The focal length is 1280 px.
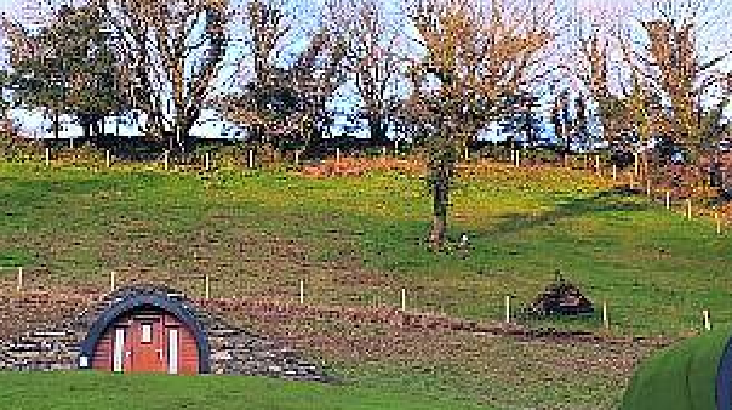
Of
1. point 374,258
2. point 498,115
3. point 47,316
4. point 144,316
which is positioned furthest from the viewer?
point 498,115

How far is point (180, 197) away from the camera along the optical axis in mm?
76999

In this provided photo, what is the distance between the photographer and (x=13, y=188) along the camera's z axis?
76.6 m

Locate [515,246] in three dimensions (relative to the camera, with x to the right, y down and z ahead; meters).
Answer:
(7.81, 2.16, 68.94)

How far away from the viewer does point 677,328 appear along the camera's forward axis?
175 feet

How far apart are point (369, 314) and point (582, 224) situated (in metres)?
26.0

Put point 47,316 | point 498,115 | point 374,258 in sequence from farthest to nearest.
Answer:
1. point 498,115
2. point 374,258
3. point 47,316

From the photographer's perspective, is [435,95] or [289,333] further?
[435,95]

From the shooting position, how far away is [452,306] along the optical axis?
55.9 m

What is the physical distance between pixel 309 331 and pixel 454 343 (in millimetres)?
5573

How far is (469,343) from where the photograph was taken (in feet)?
163

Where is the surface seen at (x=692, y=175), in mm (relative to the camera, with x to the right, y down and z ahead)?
(20096, -1854, 81748)

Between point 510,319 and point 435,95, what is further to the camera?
point 435,95

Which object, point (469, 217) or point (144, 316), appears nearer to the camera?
point (144, 316)

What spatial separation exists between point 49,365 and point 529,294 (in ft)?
79.4

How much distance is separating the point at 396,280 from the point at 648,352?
566 inches

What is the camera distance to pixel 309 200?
78.1 meters

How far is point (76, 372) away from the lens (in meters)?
36.2

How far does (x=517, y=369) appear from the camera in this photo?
150ft

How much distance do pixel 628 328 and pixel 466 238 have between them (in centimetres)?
1634

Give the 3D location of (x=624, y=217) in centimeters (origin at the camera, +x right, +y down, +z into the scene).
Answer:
(1521, 68, 7791)

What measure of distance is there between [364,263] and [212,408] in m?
32.6

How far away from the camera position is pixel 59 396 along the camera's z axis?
31805 mm
